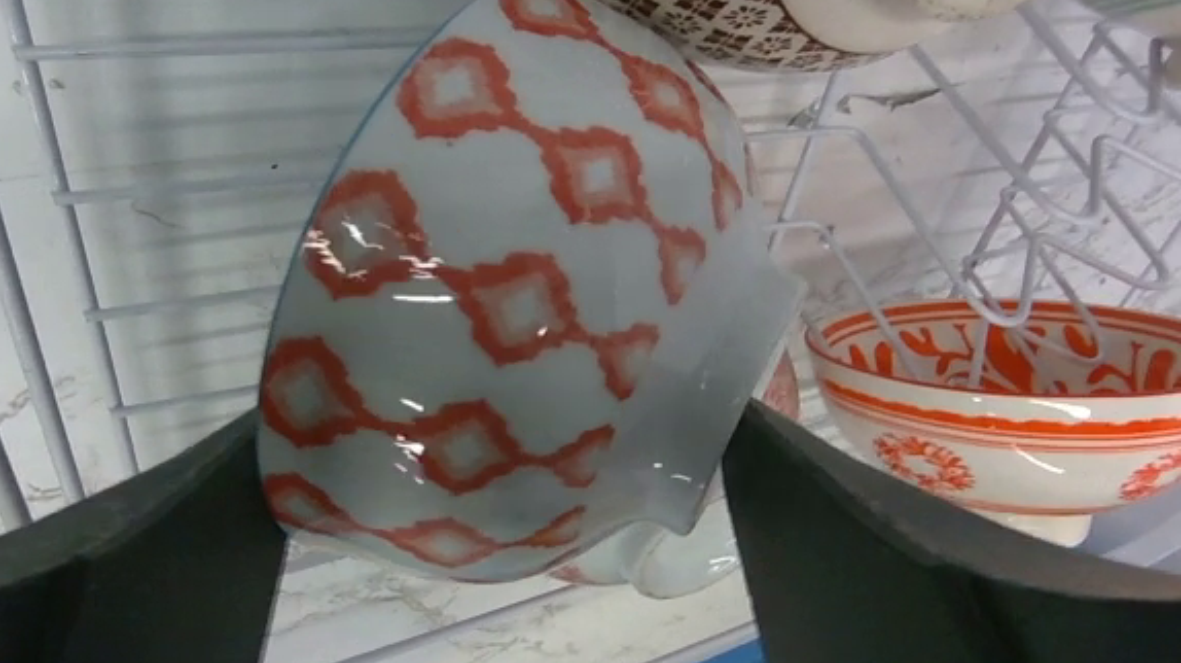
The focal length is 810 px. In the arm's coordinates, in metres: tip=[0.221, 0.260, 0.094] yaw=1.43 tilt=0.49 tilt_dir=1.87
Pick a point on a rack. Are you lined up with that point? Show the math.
Rack: pixel (1060, 215)
Going straight down, the gripper lands at: (369, 205)
Gap right in the picture ≈ 0.305 m
Gap up in the picture ≈ -0.081 m
Picture right, in the arm's axes = (cos(yaw), sin(yaw)) = (cos(1.43), sin(1.43)) = (0.140, 0.990)
Picture up, in the arm's axes = (-sin(yaw), cos(yaw)) = (-0.990, 0.140)
Move = gap right · picture right + gap up · picture up = 0.305 · (0.140, 0.990) + (-0.081) · (-0.990, 0.140) = (0.123, 0.291) m
Goal = tip + move = (0.221, 0.260) + (0.123, 0.291) = (0.344, 0.551) m
Length of the move = √(0.123² + 0.291²) = 0.316 m
Lined up (within 0.02 m)? 0.316 ≥ 0.02, so no
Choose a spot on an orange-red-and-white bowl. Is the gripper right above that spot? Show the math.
Orange-red-and-white bowl: pixel (1064, 433)
Going straight down, the gripper lands at: (369, 205)
Gap right in the picture ≈ 0.132 m
Gap up in the picture ≈ -0.036 m
Picture right, in the arm's axes = (cos(yaw), sin(yaw)) = (cos(1.43), sin(1.43)) = (0.140, 0.990)
Picture up, in the arm's axes = (-sin(yaw), cos(yaw)) = (-0.990, 0.140)
Move = gap right · picture right + gap up · picture up = 0.132 · (0.140, 0.990) + (-0.036) · (-0.990, 0.140) = (0.054, 0.126) m
Goal = tip + move = (0.221, 0.260) + (0.054, 0.126) = (0.275, 0.386) m
Length of the move = √(0.054² + 0.126²) = 0.137 m
Lined up (within 0.02 m)? 0.137 ≥ 0.02, so no
